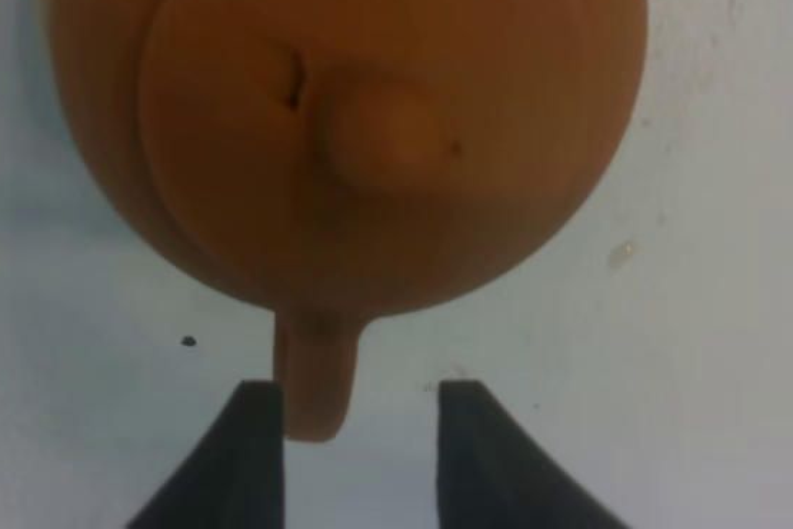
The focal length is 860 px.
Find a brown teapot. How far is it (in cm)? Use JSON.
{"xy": [350, 63], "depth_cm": 10.4}
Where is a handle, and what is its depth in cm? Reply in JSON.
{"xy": [315, 358], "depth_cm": 13.9}
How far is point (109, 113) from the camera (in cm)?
11.6
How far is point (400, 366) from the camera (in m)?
0.22
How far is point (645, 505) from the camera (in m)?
0.25
